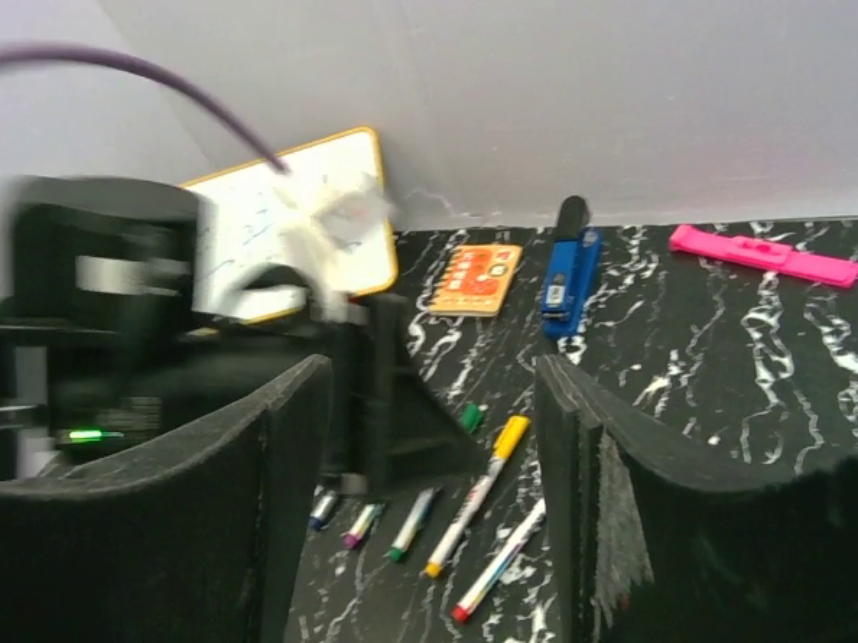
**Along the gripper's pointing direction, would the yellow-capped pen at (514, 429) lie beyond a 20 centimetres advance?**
no

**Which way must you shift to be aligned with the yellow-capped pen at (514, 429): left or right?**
right

